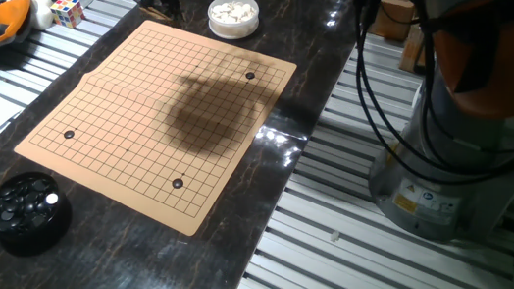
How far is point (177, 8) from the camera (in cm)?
82.6
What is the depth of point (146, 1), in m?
0.745
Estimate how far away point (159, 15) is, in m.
0.791
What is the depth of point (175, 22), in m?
0.826
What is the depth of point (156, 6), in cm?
75.4
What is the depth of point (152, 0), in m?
0.757
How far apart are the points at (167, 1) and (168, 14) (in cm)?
2.2
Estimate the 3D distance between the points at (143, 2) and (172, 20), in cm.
8.0
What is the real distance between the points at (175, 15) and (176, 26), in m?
0.022
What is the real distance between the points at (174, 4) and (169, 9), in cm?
3.0
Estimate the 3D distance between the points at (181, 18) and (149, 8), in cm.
10.3
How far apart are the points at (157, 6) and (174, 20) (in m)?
0.068
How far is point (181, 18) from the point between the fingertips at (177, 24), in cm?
1.5
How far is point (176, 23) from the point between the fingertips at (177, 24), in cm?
1.9
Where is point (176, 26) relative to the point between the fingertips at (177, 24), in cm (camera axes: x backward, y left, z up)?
1.8, 0.0, -0.7
